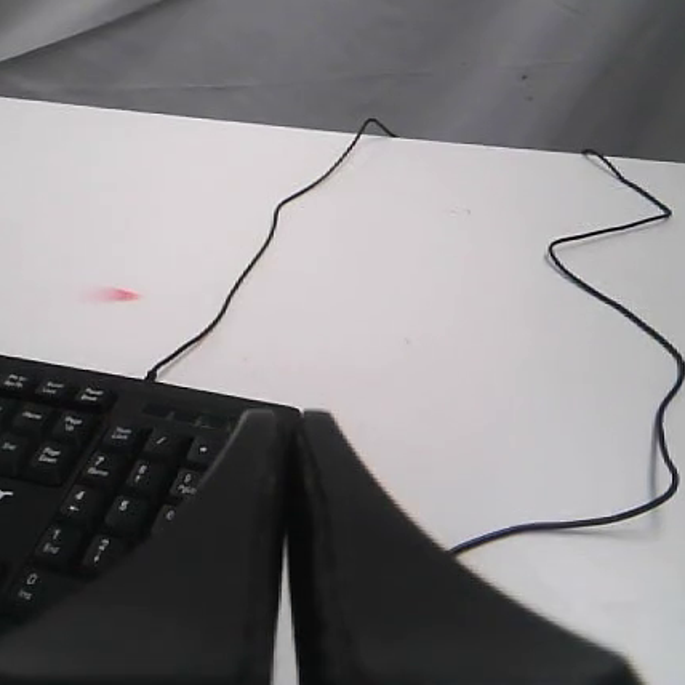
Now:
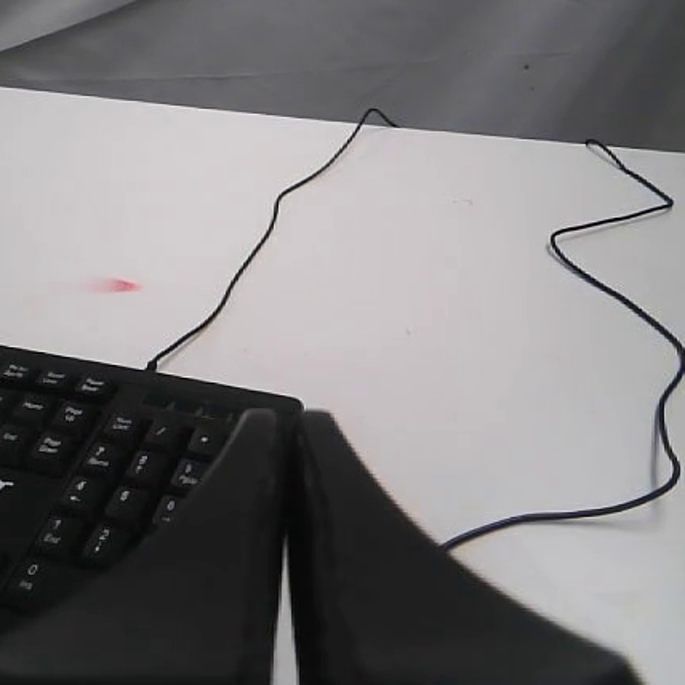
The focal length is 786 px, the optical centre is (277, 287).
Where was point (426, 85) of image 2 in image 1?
[425, 95]
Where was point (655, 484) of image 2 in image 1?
[654, 493]
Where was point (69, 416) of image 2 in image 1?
[69, 426]
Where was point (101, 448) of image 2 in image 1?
[101, 458]
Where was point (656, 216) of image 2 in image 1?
[655, 226]
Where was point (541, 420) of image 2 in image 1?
[540, 429]
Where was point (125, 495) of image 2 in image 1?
[124, 504]
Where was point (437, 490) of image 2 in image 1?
[436, 499]
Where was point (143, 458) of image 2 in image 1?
[142, 468]
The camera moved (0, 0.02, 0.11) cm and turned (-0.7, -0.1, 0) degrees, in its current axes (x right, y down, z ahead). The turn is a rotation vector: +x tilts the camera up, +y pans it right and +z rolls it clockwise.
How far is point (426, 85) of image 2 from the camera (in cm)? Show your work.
In image 1: (425, 95)
Lens distortion: small
Corrected for the turn = (425, 95) rotated by (0.7, 0.1, 0) degrees = (427, 85)
Parallax in x = 427 - 426 = 1 px, too small to triangulate
Estimated depth: about 117.5 cm
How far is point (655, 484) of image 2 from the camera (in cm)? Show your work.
In image 1: (654, 493)
Lens distortion: small
Corrected for the turn = (654, 493) rotated by (0.7, 0.1, 0) degrees = (655, 483)
Parallax in y = 483 - 484 = -1 px, too small to triangulate
Estimated depth: about 35.4 cm
